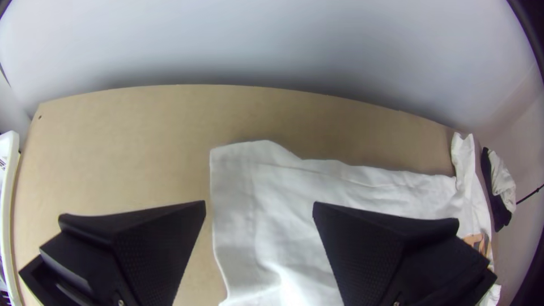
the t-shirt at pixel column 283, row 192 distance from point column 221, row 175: 2.0 inches
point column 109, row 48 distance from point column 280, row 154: 12.3 inches
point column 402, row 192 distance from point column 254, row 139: 6.6 inches
